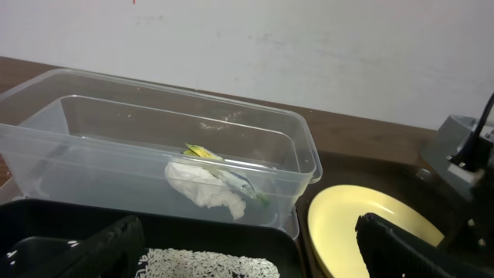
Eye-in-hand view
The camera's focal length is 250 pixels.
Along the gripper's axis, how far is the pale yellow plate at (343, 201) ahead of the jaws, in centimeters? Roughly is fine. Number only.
21
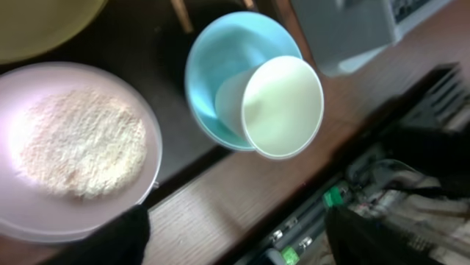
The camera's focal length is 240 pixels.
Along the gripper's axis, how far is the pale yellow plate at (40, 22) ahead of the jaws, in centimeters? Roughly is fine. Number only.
12
